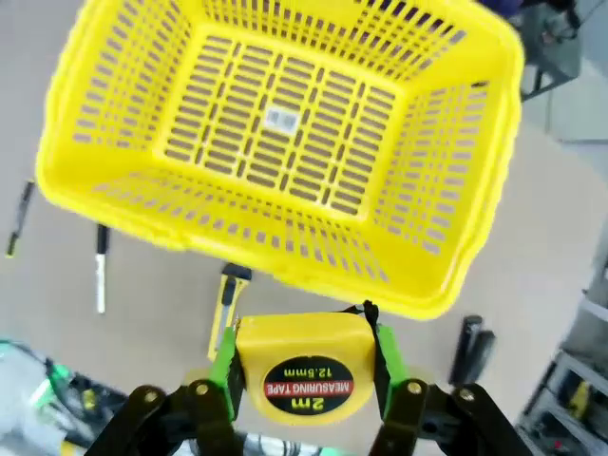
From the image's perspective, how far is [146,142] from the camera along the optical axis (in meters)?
0.377

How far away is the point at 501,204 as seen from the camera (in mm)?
405

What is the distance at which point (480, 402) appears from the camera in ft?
0.292

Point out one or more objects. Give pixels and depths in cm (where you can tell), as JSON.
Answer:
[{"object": "basket", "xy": [115, 190]}, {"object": "round yellow-and-black tape measure", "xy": [304, 373], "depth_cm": 12.8}]

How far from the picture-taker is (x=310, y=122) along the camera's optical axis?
394mm

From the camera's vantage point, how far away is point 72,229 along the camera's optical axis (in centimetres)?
44.9

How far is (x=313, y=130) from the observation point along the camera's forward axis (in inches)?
15.57

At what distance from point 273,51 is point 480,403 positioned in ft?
1.341

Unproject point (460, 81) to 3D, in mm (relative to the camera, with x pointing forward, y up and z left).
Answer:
(295, 157, -164)

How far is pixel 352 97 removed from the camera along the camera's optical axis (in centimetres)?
38.7

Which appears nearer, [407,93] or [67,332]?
[407,93]

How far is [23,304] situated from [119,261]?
0.259 m

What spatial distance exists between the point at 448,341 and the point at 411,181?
25.2 cm

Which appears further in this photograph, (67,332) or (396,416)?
(67,332)

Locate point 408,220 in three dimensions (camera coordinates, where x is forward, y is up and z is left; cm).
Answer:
(34.2, 1.8, -11.6)

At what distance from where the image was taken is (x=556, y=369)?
1.418m

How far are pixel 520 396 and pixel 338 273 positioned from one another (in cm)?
48.5

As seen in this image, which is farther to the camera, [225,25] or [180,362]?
[180,362]
